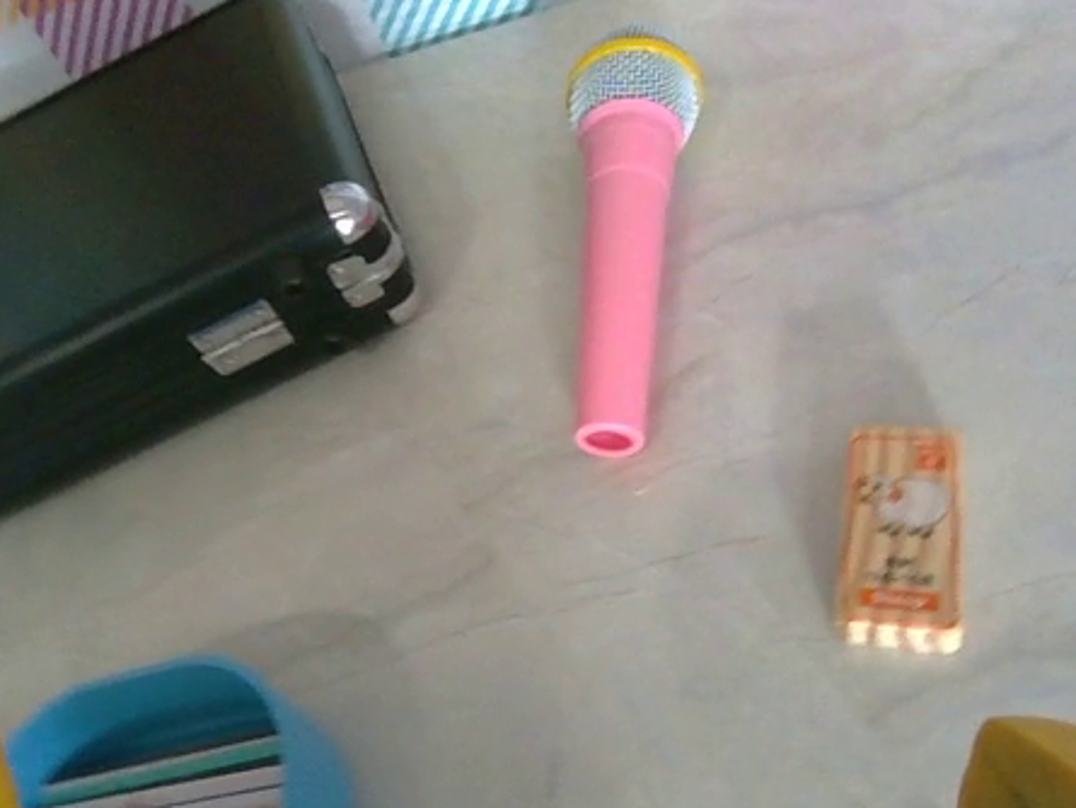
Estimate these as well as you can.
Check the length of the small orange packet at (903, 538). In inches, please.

approx. 2.4 in

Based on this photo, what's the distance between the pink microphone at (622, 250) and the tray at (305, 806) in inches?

approx. 7.8 in

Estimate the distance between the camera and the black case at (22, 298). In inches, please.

approx. 14.1 in

